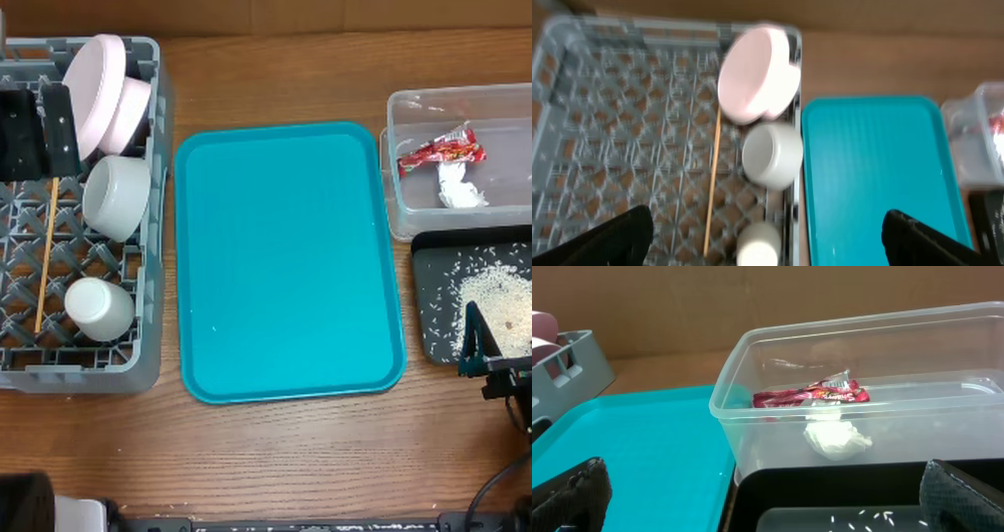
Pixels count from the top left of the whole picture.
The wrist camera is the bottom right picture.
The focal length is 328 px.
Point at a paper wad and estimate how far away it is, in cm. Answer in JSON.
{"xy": [836, 439], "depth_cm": 26.8}
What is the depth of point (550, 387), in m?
0.50
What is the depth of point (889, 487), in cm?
27.5
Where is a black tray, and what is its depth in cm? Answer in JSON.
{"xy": [867, 477], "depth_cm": 27.7}
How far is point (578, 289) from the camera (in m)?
0.67
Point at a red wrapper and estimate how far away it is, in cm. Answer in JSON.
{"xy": [812, 394], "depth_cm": 38.6}
